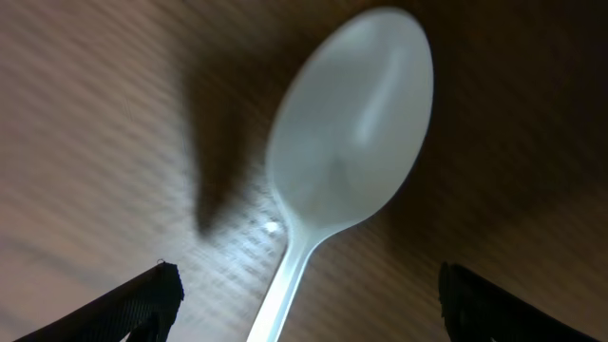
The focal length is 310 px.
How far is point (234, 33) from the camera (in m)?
0.080
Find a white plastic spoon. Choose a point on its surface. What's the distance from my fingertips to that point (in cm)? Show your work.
Where the fingertips would meet: at (303, 280), depth ≈ 9.5 cm
White plastic spoon: at (349, 131), depth ≈ 8.4 cm
Ahead = object depth − fingertip depth = 8.4 − 9.5 = -1.1 cm
Right of the fingertips ≈ 1.3 cm
Down from the fingertips ≈ -4.4 cm
Distance = √(ahead² + right² + down²) = √((-1.1)² + 1.3² + (-4.4)²) = 4.7 cm
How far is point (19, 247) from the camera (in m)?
0.112
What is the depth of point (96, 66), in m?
0.085
